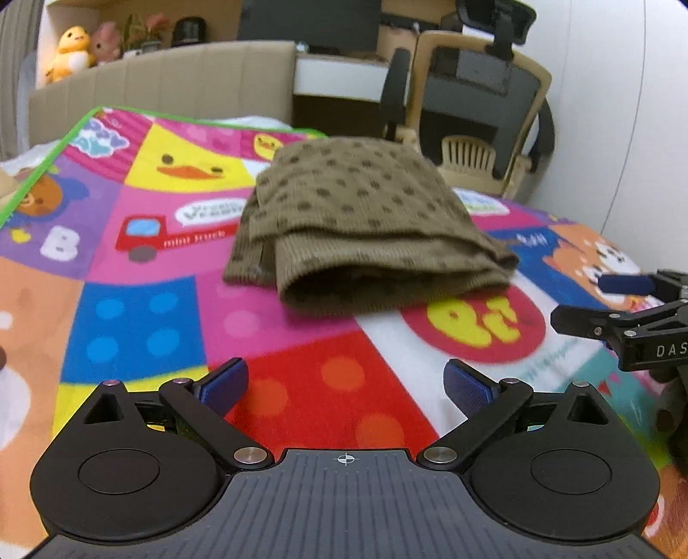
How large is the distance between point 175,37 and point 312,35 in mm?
760

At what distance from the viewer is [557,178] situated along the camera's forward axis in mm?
903

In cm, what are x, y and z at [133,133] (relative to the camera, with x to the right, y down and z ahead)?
(-33.9, -23.4, 37.7)

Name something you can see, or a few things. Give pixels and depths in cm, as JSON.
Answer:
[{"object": "folded brown dotted garment", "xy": [361, 223], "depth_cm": 21.9}, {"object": "cartoon play mat", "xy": [142, 266], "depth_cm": 22.5}]

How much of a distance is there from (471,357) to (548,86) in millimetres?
1033

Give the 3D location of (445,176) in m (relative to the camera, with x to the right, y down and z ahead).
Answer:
(0.289, -0.332, 0.940)

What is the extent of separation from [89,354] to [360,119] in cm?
148.1

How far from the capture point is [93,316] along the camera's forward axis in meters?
0.165

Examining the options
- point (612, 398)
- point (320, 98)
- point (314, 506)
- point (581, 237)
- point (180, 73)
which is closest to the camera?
point (314, 506)

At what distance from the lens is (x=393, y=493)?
0.049m

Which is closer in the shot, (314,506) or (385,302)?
(314,506)

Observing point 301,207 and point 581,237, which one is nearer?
point 301,207

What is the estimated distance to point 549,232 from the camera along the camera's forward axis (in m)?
0.411

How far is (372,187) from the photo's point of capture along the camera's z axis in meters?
0.254

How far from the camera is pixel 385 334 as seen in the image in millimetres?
199

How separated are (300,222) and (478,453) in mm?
176

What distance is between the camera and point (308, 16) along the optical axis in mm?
1166

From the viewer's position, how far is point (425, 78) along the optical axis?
80.5 centimetres
